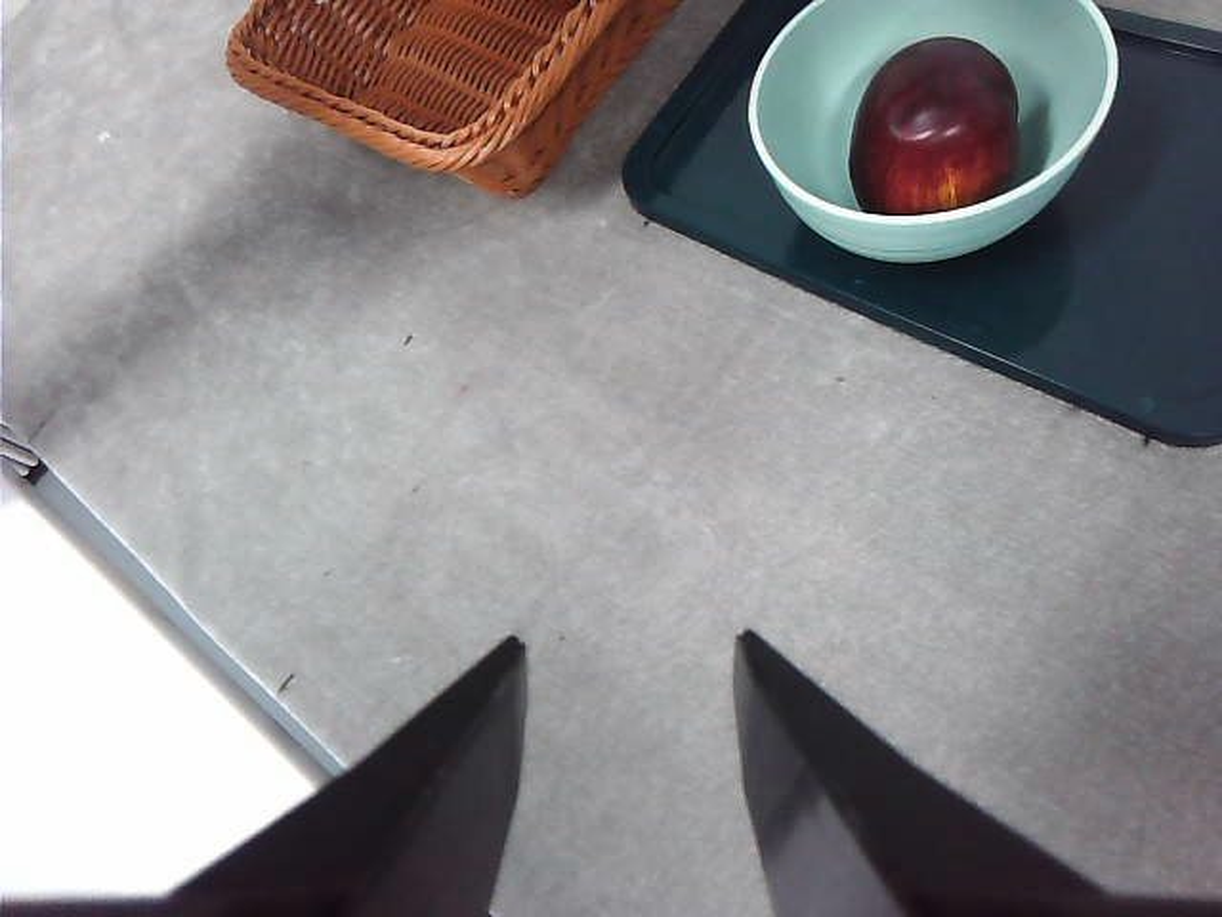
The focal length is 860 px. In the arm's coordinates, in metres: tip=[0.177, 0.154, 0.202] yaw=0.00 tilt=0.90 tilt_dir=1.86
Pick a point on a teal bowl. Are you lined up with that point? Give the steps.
Teal bowl: at (812, 106)
Where the gripper would land if lowered vertically: (815, 800)
Offset right in the picture ~ 0.028 m
Offset up in the picture ~ 0.254 m
Picture right, in the arm's axes = (cos(yaw), sin(yaw)) = (cos(0.00), sin(0.00)) = (1.000, 0.000)
Picture up, in the arm's axes = (-sin(yaw), cos(yaw)) = (0.000, 1.000)
Move = offset right * picture right + offset up * picture up = 0.028 * (1.000, 0.000) + 0.254 * (0.000, 1.000) = (0.028, 0.254) m
Goal = tip + move = (0.177, 0.154) + (0.028, 0.254) = (0.205, 0.408) m
Length of the move = sqrt(0.028**2 + 0.254**2) = 0.256 m
Lined up (within 0.02 m)? 0.256 >= 0.02, so no
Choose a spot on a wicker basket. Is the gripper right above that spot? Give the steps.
Wicker basket: at (461, 77)
Where the gripper would land if lowered vertically: (815, 800)
Offset right in the picture ~ -0.145 m
Offset up in the picture ~ 0.349 m
Picture right, in the arm's axes = (cos(yaw), sin(yaw)) = (cos(0.00), sin(0.00)) = (1.000, 0.000)
Picture up, in the arm's axes = (-sin(yaw), cos(yaw)) = (0.000, 1.000)
Move = offset right * picture right + offset up * picture up = -0.145 * (1.000, 0.000) + 0.349 * (0.000, 1.000) = (-0.145, 0.349) m
Goal = tip + move = (0.177, 0.154) + (-0.145, 0.349) = (0.032, 0.503) m
Length of the move = sqrt((-0.145)**2 + 0.349**2) = 0.378 m
Lined up (within 0.02 m)? 0.378 >= 0.02, so no
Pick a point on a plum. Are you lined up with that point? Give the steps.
Plum: at (936, 128)
Where the gripper would land if lowered vertically: (815, 800)
Offset right in the picture ~ 0.069 m
Offset up in the picture ~ 0.203 m
Picture right, in the arm's axes = (cos(yaw), sin(yaw)) = (cos(0.00), sin(0.00)) = (1.000, 0.000)
Picture up, in the arm's axes = (-sin(yaw), cos(yaw)) = (0.000, 1.000)
Move = offset right * picture right + offset up * picture up = 0.069 * (1.000, 0.000) + 0.203 * (0.000, 1.000) = (0.069, 0.203) m
Goal = tip + move = (0.177, 0.154) + (0.069, 0.203) = (0.246, 0.357) m
Length of the move = sqrt(0.069**2 + 0.203**2) = 0.214 m
Lined up (within 0.02 m)? 0.214 >= 0.02, so no
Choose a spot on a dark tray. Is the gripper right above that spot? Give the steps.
Dark tray: at (1077, 316)
Where the gripper would land if lowered vertically: (815, 800)
Offset right in the picture ~ 0.108 m
Offset up in the picture ~ 0.157 m
Picture right, in the arm's axes = (cos(yaw), sin(yaw)) = (cos(0.00), sin(0.00)) = (1.000, 0.000)
Picture up, in the arm's axes = (-sin(yaw), cos(yaw)) = (0.000, 1.000)
Move = offset right * picture right + offset up * picture up = 0.108 * (1.000, 0.000) + 0.157 * (0.000, 1.000) = (0.108, 0.157) m
Goal = tip + move = (0.177, 0.154) + (0.108, 0.157) = (0.285, 0.311) m
Length of the move = sqrt(0.108**2 + 0.157**2) = 0.191 m
Lined up (within 0.02 m)? 0.191 >= 0.02, so no
